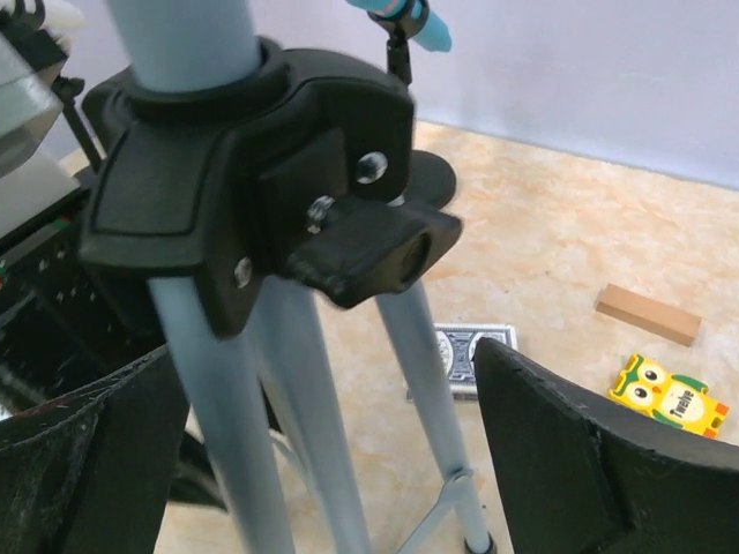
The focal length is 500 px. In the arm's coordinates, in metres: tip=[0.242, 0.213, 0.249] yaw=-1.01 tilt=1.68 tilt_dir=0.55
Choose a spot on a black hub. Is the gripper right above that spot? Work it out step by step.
Black hub: pixel (228, 173)
Spot straight below the gripper: (334, 349)
Gap right in the image ≈ -0.015 m
Gap up in the image ≈ -0.003 m
Image right, in the arm's axes = (cos(yaw), sin(yaw)) = (cos(-1.01), sin(-1.01)) = (0.532, -0.847)
Image up, in the arm's axes = (-sin(yaw), cos(yaw)) = (0.847, 0.532)
Move = gap right × image right + gap up × image up = -0.015 × (0.532, -0.847) + (-0.003) × (0.847, 0.532) = (-0.011, 0.011) m
New position = tip + move = (0.242, 0.213) + (-0.011, 0.011) = (0.231, 0.224) m
Distance to move = √((-0.011)² + 0.011²) = 0.016 m
Lined up (within 0.02 m)? 0.016 < 0.02, so yes
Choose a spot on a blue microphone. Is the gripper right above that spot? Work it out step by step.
Blue microphone: pixel (432, 32)
Spot straight below the gripper: (334, 349)
Gap right in the image ≈ 0.082 m
Gap up in the image ≈ 0.422 m
Image right, in the arm's axes = (cos(yaw), sin(yaw)) = (cos(-1.01), sin(-1.01)) = (0.532, -0.847)
Image up, in the arm's axes = (-sin(yaw), cos(yaw)) = (0.847, 0.532)
Move = gap right × image right + gap up × image up = 0.082 × (0.532, -0.847) + 0.422 × (0.847, 0.532) = (0.401, 0.155) m
New position = tip + move = (0.242, 0.213) + (0.401, 0.155) = (0.643, 0.368) m
Distance to move = √(0.401² + 0.155²) = 0.430 m
Lined up (within 0.02 m)? 0.430 ≥ 0.02, so no
